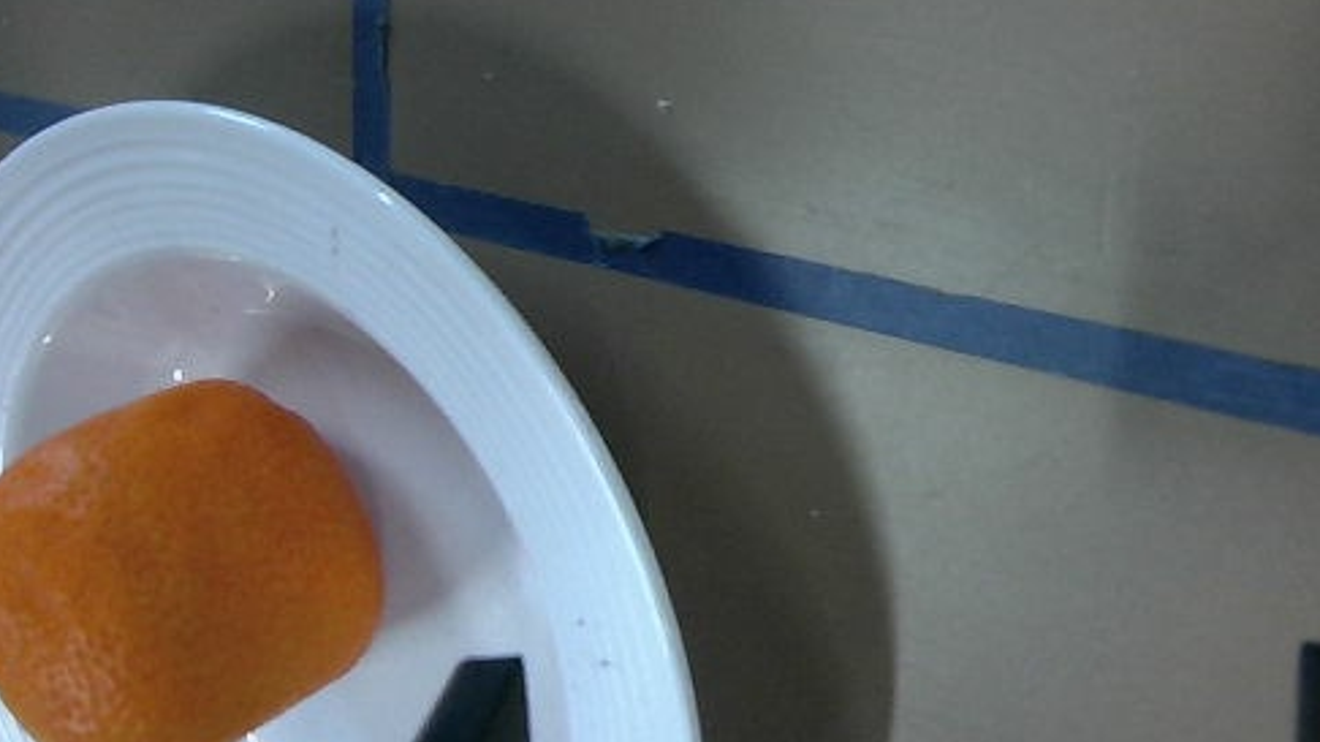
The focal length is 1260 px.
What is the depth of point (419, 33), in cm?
24.7
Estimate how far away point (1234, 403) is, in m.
0.19
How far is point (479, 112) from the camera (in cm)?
24.3
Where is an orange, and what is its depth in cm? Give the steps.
Pixel: (169, 574)
Edges: (74, 428), (260, 722)
Apparent size = √((260 − 74)² + (722 − 428)²) = 348 px
Actual size ≈ 6.5 cm
Distance = focal length × actual size ÷ apparent size = 1260 × 6.5 ÷ 348 = 23.5 cm
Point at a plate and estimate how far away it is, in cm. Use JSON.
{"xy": [158, 243], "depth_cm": 24.8}
